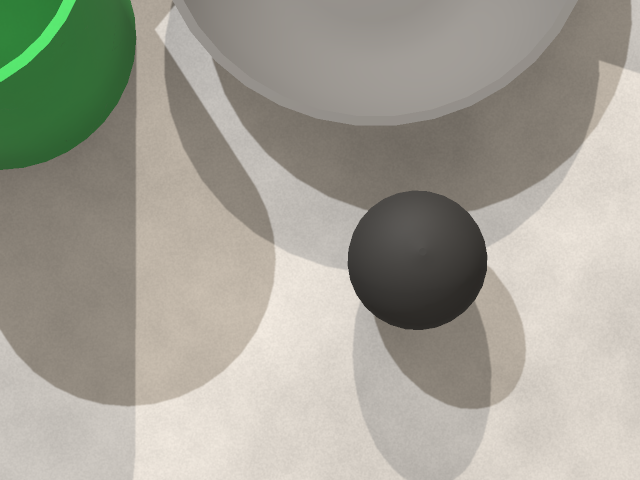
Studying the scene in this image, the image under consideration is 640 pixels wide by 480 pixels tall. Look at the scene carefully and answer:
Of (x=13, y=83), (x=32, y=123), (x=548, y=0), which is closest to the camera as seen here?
(x=13, y=83)

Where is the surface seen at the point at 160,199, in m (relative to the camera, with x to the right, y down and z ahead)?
(-0.052, -0.013, 0.436)

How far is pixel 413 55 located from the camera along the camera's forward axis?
436mm

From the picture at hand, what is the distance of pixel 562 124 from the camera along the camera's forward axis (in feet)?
1.443

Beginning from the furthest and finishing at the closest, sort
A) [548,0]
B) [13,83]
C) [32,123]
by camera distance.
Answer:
1. [548,0]
2. [32,123]
3. [13,83]

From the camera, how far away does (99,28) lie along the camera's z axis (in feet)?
1.250

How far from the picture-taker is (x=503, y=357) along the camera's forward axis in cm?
43.0

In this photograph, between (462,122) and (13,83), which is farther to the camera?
(462,122)

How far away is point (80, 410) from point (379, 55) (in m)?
0.149

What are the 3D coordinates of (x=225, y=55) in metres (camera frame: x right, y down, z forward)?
(-0.029, -0.057, 0.412)

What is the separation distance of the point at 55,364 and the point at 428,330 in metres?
0.120

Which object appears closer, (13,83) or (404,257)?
(13,83)

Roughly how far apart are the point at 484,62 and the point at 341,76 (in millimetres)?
46

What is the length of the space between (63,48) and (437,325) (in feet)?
0.452

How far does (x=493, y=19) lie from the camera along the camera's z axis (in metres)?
0.433

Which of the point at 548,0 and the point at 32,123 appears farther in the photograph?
the point at 548,0

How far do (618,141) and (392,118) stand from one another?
0.268 ft

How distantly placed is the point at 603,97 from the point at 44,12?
0.609ft

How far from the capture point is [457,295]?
397 millimetres

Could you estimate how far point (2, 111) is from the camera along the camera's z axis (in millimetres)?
368

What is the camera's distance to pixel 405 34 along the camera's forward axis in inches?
17.30

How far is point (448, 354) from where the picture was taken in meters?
0.430

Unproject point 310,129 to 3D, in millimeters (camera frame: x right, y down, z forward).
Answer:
(-3, -36, 439)
